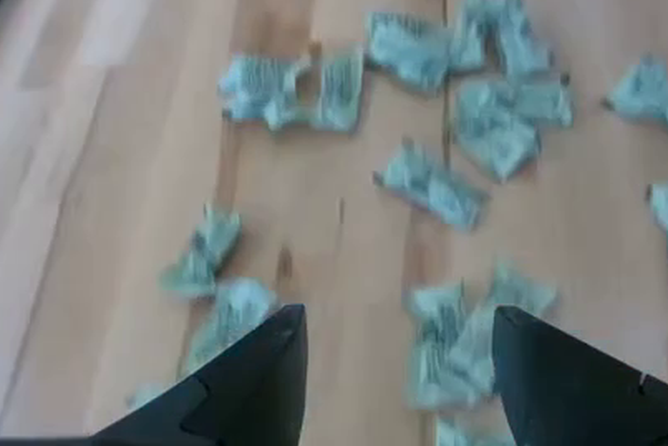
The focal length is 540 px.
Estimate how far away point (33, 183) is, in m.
0.334
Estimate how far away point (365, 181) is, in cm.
28.7
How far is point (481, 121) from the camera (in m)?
0.283
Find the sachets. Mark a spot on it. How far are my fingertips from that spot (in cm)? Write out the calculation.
Where the fingertips would meet: pixel (402, 329), depth: about 11.0 cm
Sachets: pixel (431, 183), depth: about 26.9 cm
Ahead = object depth - fingertip depth = 26.9 - 11.0 = 15.9 cm
Right of the fingertips: about 2.9 cm
Down from the fingertips: about -4.5 cm
Straight-line distance = sqrt(ahead^2 + right^2 + down^2) = sqrt(15.9^2 + 2.9^2 + (-4.5)^2) = 16.8 cm
